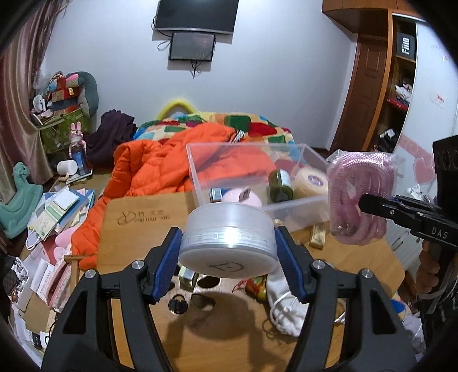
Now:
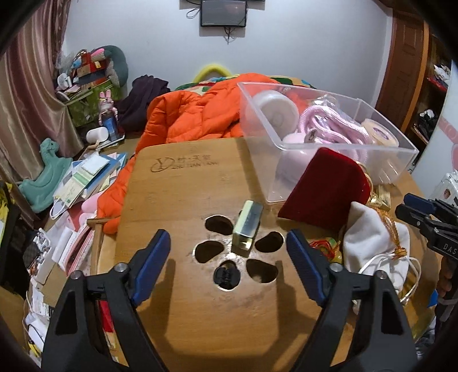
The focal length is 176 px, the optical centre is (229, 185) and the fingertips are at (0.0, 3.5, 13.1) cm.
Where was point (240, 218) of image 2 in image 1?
[182, 266]
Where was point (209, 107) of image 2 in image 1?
[166, 161]
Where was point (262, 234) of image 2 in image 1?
[202, 276]
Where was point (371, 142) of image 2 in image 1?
[302, 194]
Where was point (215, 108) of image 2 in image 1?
[171, 162]
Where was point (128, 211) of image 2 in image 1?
[102, 256]
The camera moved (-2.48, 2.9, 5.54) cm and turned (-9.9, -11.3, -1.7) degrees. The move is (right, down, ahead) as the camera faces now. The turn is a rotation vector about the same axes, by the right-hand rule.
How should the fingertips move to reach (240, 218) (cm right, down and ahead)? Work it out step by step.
In image 1: (182, 266)
Lens distortion: too large to triangulate
Depth by eye ~ 13.7 cm
Right of the camera = (x - centre x) * depth / focal length = (240 - 229) * 13.7 / 176 = 0.9 cm
Down from the camera = (y - centre y) * depth / focal length = (218 - 185) * 13.7 / 176 = 2.6 cm
Offset = (right, down, depth) - fingertips = (0.9, 2.6, 13.7) - (0.0, 3.5, 13.1) = (0.9, -0.9, 0.6) cm
Between the fingers? maybe
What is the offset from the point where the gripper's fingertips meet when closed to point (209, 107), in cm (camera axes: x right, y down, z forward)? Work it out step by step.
In image 1: (166, 161)
Lens distortion: too large to triangulate
Depth by eye ~ 30.6 cm
Right of the camera ~ -3.7 cm
Down from the camera ~ -14.5 cm
Offset = (right, down, depth) - fingertips = (-3.7, -14.5, 30.6) - (0.0, 3.5, 13.1) = (-3.7, -18.0, 17.5) cm
Between the fingers? no
